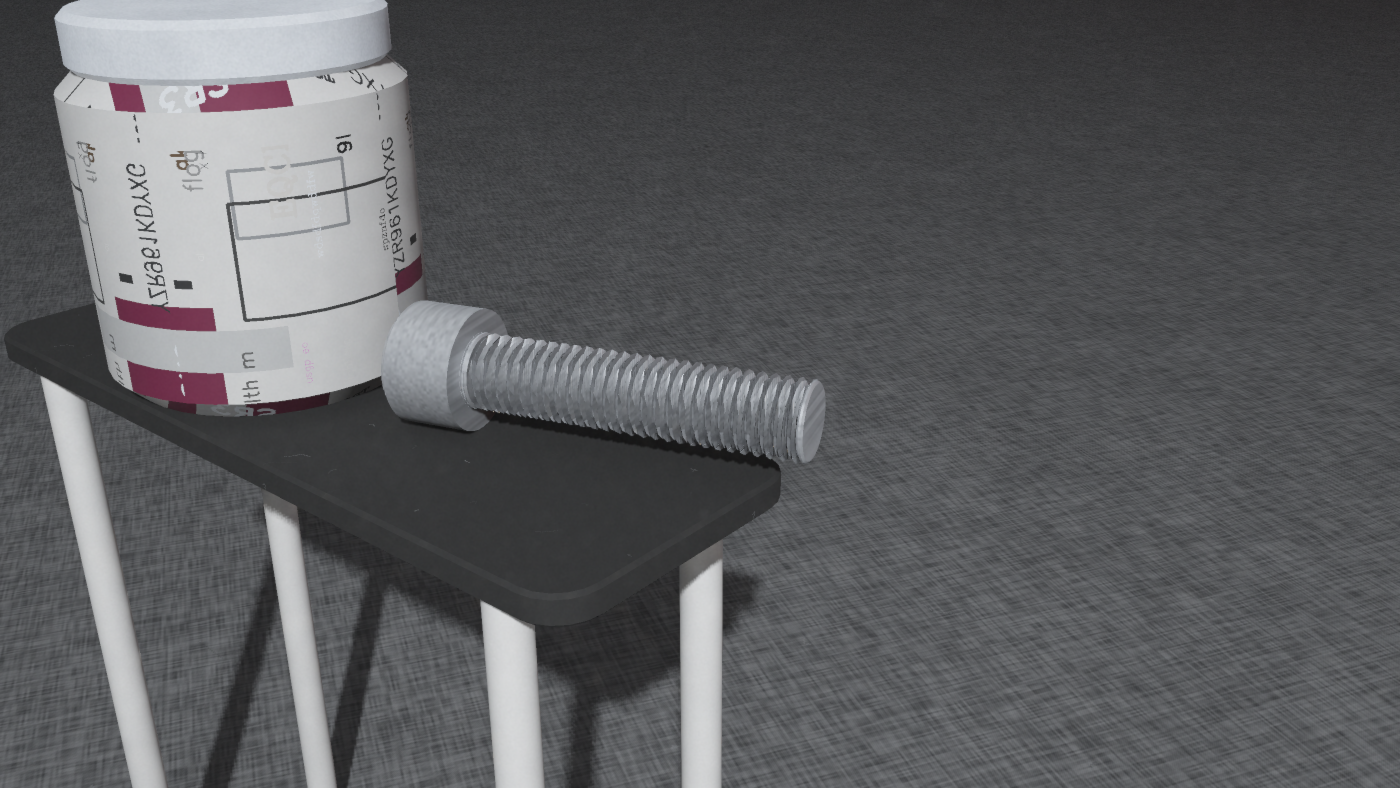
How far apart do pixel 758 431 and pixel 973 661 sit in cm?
37.2

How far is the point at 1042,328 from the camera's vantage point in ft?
3.41

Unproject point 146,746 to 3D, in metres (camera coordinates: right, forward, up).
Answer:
(-0.189, 0.440, -0.121)

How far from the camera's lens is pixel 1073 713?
0.58 meters

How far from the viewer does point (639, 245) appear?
4.107ft

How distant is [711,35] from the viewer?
8.406 ft

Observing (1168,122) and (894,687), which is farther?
(1168,122)

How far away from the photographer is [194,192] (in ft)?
1.00

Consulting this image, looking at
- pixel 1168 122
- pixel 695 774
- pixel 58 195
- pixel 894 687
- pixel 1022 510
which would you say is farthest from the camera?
pixel 1168 122

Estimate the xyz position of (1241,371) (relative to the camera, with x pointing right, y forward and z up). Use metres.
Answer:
(0.402, 0.955, 0.017)

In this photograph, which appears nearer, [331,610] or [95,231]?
[95,231]

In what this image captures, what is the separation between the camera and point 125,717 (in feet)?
1.42

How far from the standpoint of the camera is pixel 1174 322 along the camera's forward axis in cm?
105.1

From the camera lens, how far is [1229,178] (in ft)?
4.89

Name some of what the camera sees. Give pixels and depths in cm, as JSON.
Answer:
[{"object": "bolt", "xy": [588, 387], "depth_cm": 30.4}]

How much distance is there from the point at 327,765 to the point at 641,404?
28.7 centimetres

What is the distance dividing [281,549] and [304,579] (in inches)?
0.66

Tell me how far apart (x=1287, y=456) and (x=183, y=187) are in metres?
0.73
